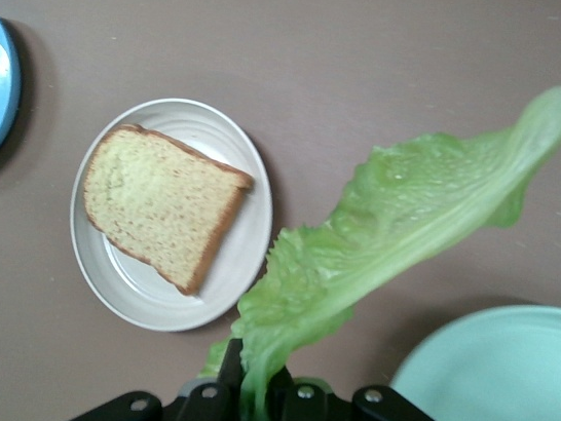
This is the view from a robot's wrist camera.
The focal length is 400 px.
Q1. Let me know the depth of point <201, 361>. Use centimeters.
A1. Approximately 34.8 centimeters.

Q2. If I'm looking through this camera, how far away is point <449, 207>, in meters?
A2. 0.120 meters.

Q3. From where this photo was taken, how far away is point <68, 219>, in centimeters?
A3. 40.6 centimeters or so.

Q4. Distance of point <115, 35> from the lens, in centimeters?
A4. Its depth is about 40.1 centimeters.

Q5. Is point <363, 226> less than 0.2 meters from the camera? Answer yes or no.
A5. yes

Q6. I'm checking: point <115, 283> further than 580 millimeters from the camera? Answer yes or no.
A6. no

